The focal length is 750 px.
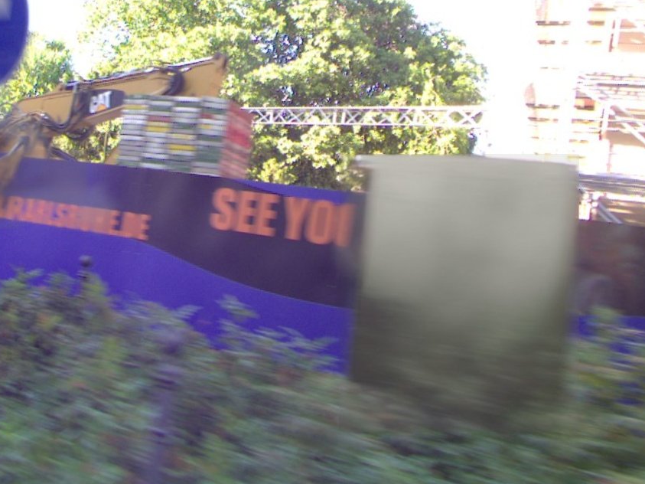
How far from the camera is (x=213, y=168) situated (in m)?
7.02

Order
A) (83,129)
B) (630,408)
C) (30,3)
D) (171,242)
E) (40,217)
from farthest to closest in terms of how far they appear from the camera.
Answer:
(83,129), (40,217), (171,242), (630,408), (30,3)

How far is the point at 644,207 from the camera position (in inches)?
722

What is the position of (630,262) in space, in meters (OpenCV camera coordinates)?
(2.19, 0.13, 6.02)

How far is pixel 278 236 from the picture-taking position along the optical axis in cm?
650

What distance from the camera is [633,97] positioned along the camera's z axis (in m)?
17.9

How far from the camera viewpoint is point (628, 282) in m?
6.01

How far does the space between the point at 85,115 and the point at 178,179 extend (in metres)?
7.18

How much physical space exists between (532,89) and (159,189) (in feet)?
43.8

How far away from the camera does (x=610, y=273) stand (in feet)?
19.7

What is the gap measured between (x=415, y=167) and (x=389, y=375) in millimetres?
34805

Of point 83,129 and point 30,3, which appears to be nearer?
point 30,3

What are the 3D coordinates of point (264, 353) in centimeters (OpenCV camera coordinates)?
(-50, 90, 636)

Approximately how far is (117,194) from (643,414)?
4.70 m

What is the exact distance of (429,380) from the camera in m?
6.17

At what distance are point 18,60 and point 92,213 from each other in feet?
14.1

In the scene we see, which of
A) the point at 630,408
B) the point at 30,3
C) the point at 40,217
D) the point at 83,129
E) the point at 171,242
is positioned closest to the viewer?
the point at 30,3

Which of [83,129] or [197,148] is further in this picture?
[83,129]

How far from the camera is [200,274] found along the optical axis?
6.65 metres

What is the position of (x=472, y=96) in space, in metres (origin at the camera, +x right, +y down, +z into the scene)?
(7.98, -7.75, 43.68)

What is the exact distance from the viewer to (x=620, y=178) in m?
16.1

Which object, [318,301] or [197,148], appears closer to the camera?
[318,301]

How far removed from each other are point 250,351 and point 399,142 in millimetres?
38569
